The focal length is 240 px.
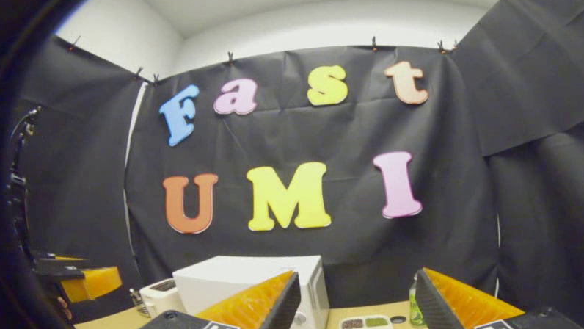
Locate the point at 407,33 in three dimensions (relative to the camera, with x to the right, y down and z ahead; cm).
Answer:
(84.4, -125.2, 148.4)

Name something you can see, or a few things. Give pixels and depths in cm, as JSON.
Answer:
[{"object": "food tray", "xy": [365, 328], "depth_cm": 51.7}, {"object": "microwave", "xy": [220, 281], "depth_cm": 54.4}]

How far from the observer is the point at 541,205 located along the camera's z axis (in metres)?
0.456

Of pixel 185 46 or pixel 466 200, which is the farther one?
pixel 185 46

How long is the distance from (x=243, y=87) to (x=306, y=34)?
38.07 inches

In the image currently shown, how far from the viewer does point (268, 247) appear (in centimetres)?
94.1

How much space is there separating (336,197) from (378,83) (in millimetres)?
655

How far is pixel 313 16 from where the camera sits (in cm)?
173.0

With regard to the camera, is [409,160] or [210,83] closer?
[409,160]

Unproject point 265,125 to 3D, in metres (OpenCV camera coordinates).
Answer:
(-0.127, -0.207, 1.092)

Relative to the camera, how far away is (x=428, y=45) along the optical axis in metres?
1.074

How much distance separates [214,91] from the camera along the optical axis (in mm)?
1198

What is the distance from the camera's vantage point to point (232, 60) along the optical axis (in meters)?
1.241

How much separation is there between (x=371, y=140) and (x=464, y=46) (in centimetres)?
80.3

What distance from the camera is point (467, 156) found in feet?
2.745

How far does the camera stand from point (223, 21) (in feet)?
6.536

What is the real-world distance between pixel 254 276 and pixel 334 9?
2.309 m

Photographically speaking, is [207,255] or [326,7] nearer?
[207,255]
